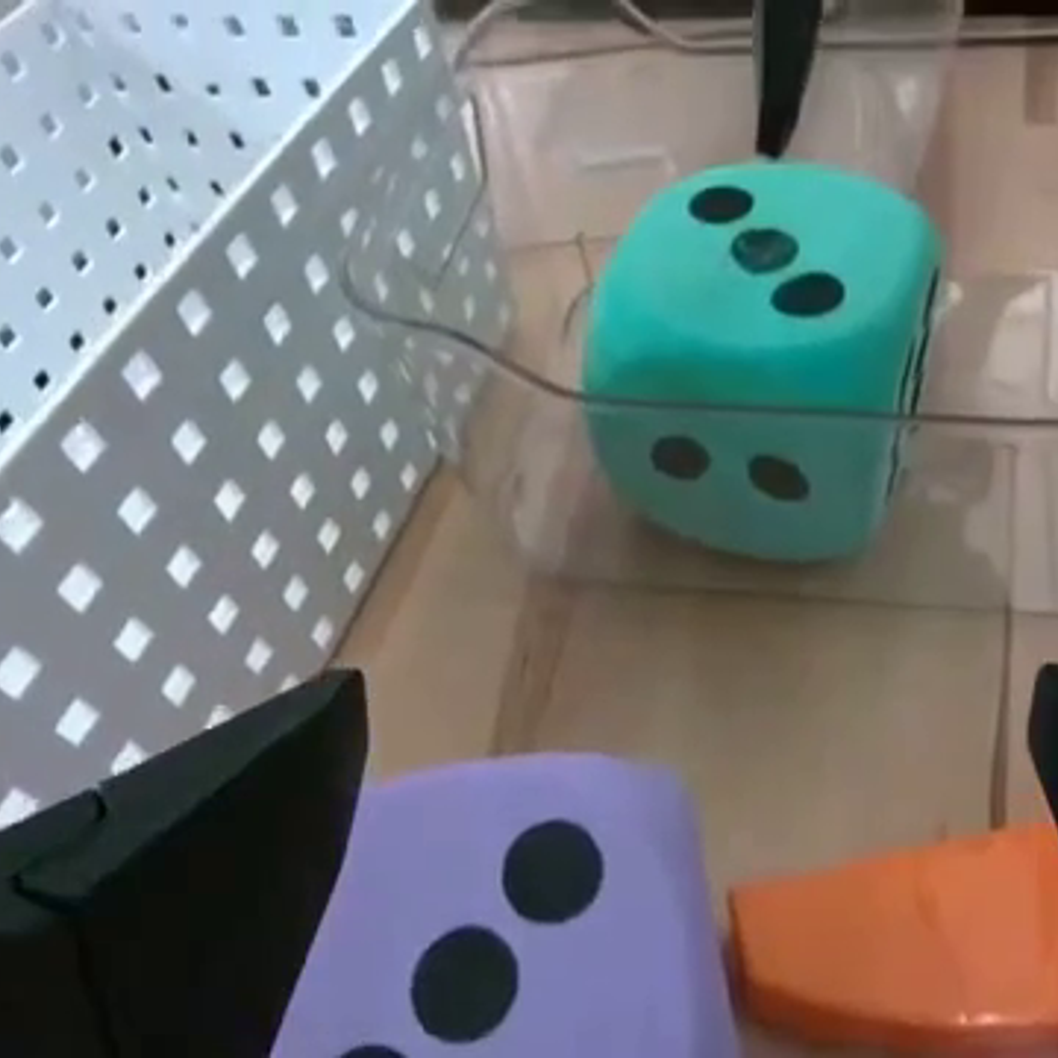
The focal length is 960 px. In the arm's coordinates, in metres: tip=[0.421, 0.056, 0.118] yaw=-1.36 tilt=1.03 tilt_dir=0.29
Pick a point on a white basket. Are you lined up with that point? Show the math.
White basket: at (54, 454)
Going straight down, the gripper lands at: (737, 954)
Error right in the picture ≈ -0.120 m
Error up in the picture ≈ 0.071 m
Picture right, in the arm's axes = (cos(yaw), sin(yaw)) = (cos(-1.36), sin(-1.36)) = (0.209, -0.978)
Picture up, in the arm's axes = (-sin(yaw), cos(yaw)) = (0.978, 0.209)
Move = error right × picture right + error up × picture up = -0.120 × (0.209, -0.978) + 0.071 × (0.978, 0.209) = (0.044, 0.132) m
Target = tip + move = (0.421, 0.056) + (0.044, 0.132) = (0.465, 0.188) m
Length of the move = √(0.044² + 0.132²) = 0.139 m
Lined up (within 0.02 m)? 0.139 ≥ 0.02, so no
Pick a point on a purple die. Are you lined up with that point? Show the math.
Purple die: at (515, 936)
Going straight down, the gripper lands at: (737, 954)
Error right in the picture ≈ -0.034 m
Error up in the picture ≈ -0.009 m
Picture right, in the arm's axes = (cos(yaw), sin(yaw)) = (cos(-1.36), sin(-1.36)) = (0.209, -0.978)
Picture up, in the arm's axes = (-sin(yaw), cos(yaw)) = (0.978, 0.209)
Move = error right × picture right + error up × picture up = -0.034 × (0.209, -0.978) + (-0.009) × (0.978, 0.209) = (-0.016, 0.031) m
Target = tip + move = (0.421, 0.056) + (-0.016, 0.031) = (0.405, 0.087) m
Length of the move = √((-0.016)² + 0.031²) = 0.035 m
Lined up (within 0.02 m)? 0.035 ≥ 0.02, so no
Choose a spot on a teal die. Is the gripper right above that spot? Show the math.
Teal die: at (771, 268)
Going straight down, the gripper lands at: (737, 954)
Error right in the picture ≈ 0.022 m
Error up in the picture ≈ 0.147 m
Picture right, in the arm's axes = (cos(yaw), sin(yaw)) = (cos(-1.36), sin(-1.36)) = (0.209, -0.978)
Picture up, in the arm's axes = (-sin(yaw), cos(yaw)) = (0.978, 0.209)
Move = error right × picture right + error up × picture up = 0.022 × (0.209, -0.978) + 0.147 × (0.978, 0.209) = (0.148, 0.009) m
Target = tip + move = (0.421, 0.056) + (0.148, 0.009) = (0.569, 0.065) m
Length of the move = √(0.148² + 0.009²) = 0.148 m
Lined up (within 0.02 m)? 0.148 ≥ 0.02, so no
